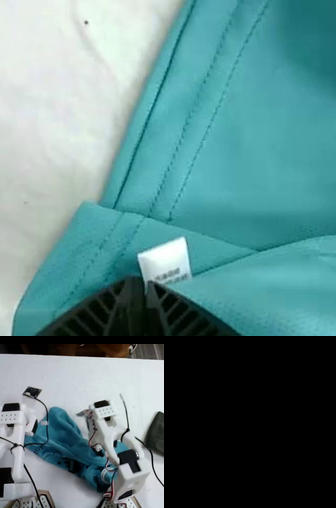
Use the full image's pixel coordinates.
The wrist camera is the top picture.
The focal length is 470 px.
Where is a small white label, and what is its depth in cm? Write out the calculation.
Position in the image: (165, 262)
Edge pixels: (140, 268), (188, 256)
Apparent size = √((188 - 140)² + (268 - 256)²) = 49 px
Physical size ≈ 1.7 cm
Depth = focal length × physical size / apparent size = 470 × 1.7 / 49 = 16.3 cm
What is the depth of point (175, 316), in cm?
11.9
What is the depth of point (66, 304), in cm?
16.1
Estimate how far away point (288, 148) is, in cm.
15.7
